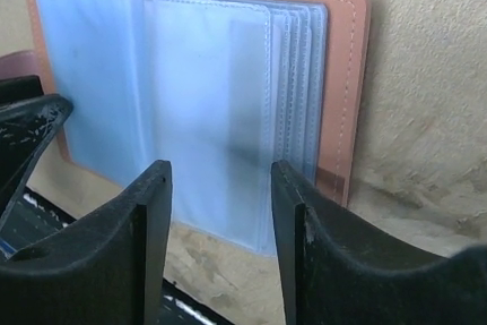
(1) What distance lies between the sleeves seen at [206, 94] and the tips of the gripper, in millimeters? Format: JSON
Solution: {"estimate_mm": 29}
